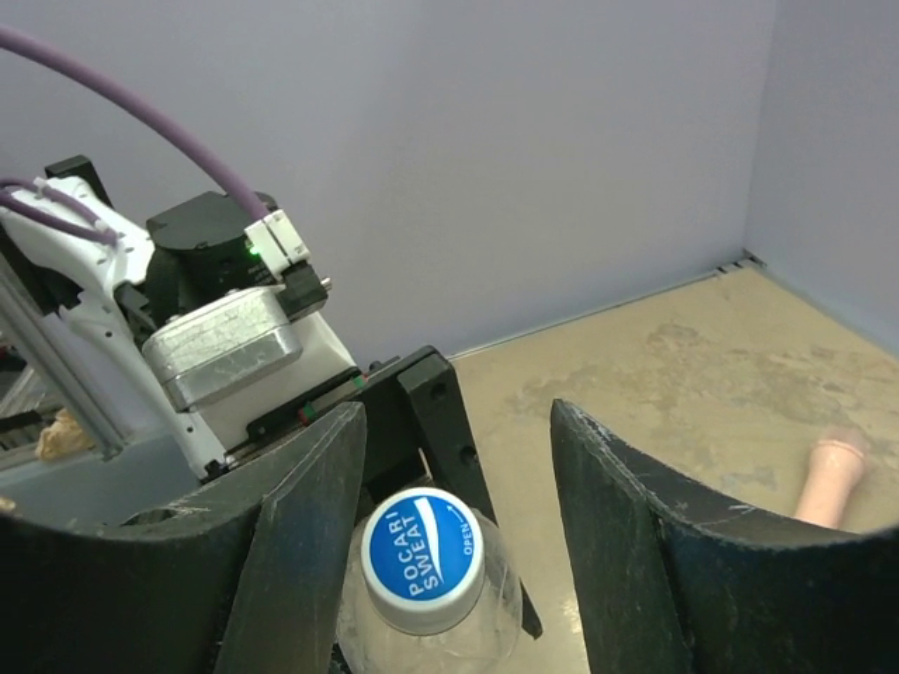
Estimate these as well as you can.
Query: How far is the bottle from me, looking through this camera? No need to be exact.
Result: 5 inches
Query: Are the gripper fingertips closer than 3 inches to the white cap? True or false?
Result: true
